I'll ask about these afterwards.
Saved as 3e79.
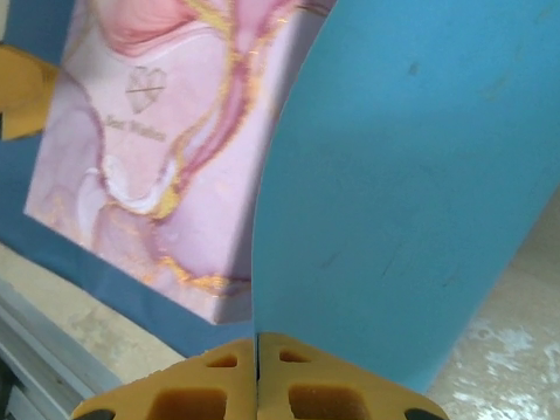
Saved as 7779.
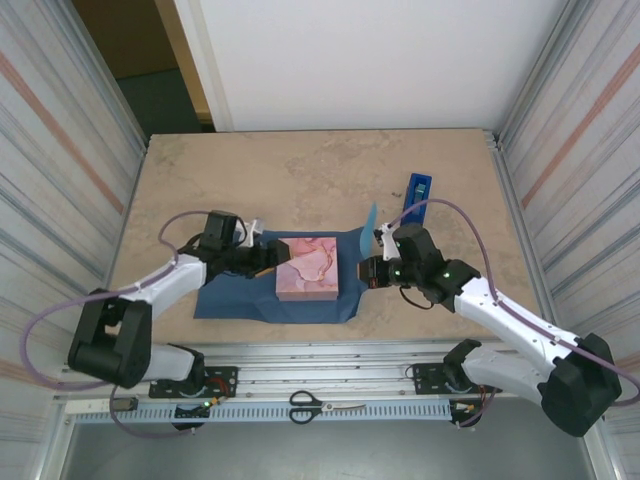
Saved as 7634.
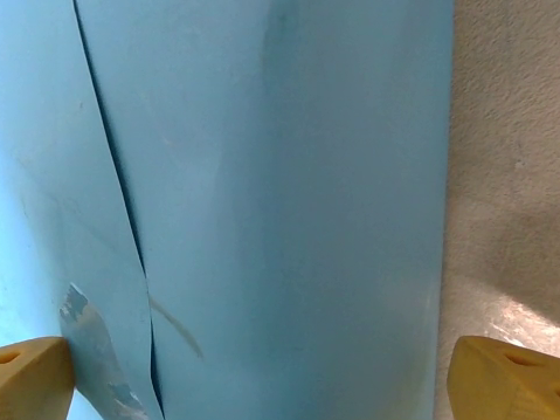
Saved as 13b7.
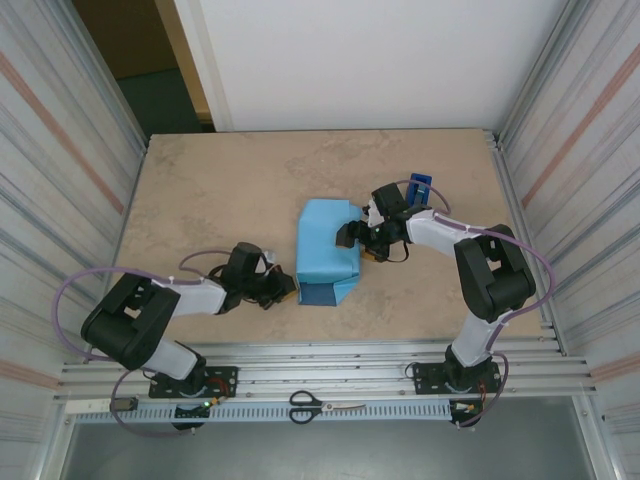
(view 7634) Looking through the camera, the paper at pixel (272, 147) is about 3 inches away.
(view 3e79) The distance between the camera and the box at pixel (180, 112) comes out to 7 inches.
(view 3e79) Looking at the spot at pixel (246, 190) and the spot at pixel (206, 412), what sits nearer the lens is the spot at pixel (206, 412).
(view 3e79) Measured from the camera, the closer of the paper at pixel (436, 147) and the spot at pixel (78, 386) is the paper at pixel (436, 147).
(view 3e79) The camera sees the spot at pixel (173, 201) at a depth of 7 inches.
